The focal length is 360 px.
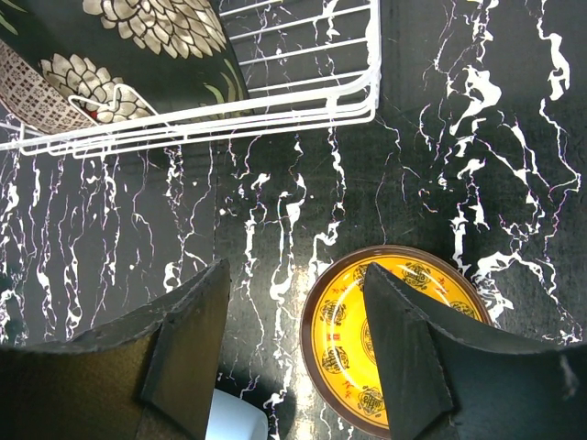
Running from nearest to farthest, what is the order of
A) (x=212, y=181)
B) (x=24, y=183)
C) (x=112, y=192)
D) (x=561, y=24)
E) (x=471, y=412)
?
(x=471, y=412), (x=561, y=24), (x=212, y=181), (x=112, y=192), (x=24, y=183)

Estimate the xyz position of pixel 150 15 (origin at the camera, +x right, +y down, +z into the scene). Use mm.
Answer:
(-110, -158, 268)

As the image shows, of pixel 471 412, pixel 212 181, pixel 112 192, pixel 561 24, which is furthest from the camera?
pixel 112 192

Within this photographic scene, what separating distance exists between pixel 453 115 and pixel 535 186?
0.084 metres

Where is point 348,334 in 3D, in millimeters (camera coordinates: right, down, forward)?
(44, 95, 309)

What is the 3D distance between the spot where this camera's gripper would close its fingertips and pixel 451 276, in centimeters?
17.1

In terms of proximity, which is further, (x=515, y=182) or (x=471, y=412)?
(x=515, y=182)

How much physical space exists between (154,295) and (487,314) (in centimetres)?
32.8

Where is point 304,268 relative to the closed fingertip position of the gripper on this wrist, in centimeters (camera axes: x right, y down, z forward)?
(0.8, 2.2, 18.4)

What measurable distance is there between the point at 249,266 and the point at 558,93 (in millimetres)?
294

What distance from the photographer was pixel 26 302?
1.579 feet

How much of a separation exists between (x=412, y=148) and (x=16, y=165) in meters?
0.550

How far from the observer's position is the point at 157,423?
7.6cm

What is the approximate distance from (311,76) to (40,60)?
9.57 inches

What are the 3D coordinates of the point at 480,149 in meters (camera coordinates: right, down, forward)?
(0.146, -0.059, 0.285)

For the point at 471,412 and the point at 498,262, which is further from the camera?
the point at 498,262

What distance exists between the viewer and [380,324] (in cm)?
11.8

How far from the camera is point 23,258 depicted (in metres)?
0.492

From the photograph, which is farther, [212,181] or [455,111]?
[212,181]

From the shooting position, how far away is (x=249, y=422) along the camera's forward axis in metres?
0.296

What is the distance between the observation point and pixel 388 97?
318 mm

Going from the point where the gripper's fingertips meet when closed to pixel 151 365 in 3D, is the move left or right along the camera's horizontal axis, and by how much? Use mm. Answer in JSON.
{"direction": "left", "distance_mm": 28}

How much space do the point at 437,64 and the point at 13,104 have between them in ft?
1.291

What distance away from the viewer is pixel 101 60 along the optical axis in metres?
0.317

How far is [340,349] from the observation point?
310 millimetres

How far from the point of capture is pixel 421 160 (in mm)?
302

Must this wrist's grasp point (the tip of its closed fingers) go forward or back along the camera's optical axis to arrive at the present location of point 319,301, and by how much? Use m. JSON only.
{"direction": "forward", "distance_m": 0.165}
